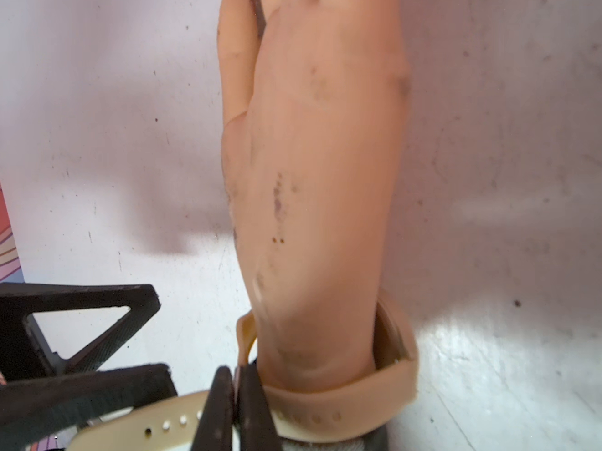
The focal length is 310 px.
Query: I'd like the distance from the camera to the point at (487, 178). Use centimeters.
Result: Roughly 10.1 centimeters from the viewpoint.
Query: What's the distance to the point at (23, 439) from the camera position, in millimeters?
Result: Maybe 77 millimeters.
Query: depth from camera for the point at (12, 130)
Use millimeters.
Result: About 331 millimeters.
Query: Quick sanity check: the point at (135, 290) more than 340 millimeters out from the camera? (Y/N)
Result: N.
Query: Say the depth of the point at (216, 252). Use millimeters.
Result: Depth: 172 millimeters.
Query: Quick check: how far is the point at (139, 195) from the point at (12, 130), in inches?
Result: Approximately 11.9 inches.
